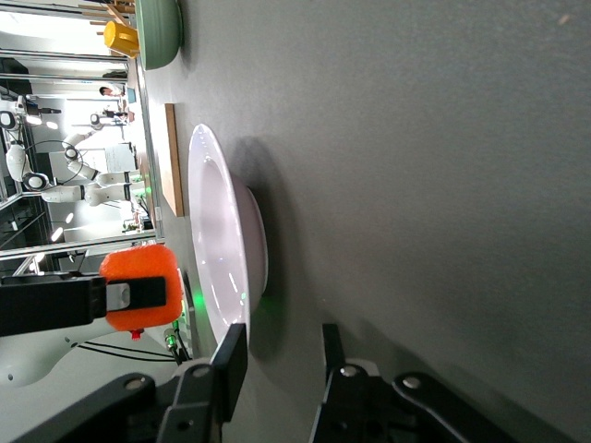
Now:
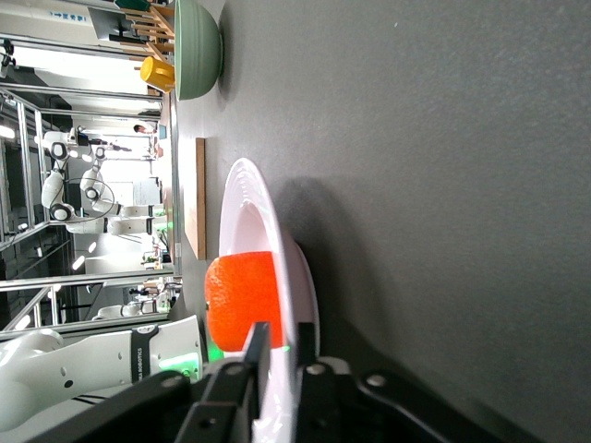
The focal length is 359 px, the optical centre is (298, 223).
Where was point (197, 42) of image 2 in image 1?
[157, 16]
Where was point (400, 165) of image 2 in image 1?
[297, 127]
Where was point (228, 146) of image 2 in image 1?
[193, 111]
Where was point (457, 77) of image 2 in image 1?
[317, 71]
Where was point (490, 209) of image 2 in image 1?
[333, 152]
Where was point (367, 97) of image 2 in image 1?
[279, 79]
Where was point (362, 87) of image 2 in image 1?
[276, 71]
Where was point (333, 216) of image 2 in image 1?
[266, 164]
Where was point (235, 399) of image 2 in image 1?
on the gripper
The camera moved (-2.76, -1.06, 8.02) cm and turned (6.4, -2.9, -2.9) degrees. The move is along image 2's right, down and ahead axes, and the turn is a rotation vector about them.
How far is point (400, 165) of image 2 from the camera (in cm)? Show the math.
Same point in image 1: (297, 127)
Lens distortion: small
With the camera's turn undone = (297, 127) rotated by (-6.4, 2.9, 2.9) degrees = (319, 169)
Shift in x = 319 − 400 = -81 px
Pixels from centre = 319 − 298 = 21 px
Depth = (focal length × move right − pixels from centre × move ahead) ÷ shift = (359 × (-2.76) − 21 × 8.02) ÷ (-81) = (-990.84 − 168.42) ÷ (-81) = -1159.26 ÷ (-81) = 14.3 cm
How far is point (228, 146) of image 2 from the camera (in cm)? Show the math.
Same point in image 1: (193, 111)
Lens distortion: small
With the camera's turn undone = (193, 111) rotated by (-6.4, 2.9, 2.9) degrees = (220, 150)
Shift in x = 220 − 228 = -8 px, too small to triangulate
Estimated depth ≈ 45.8 cm
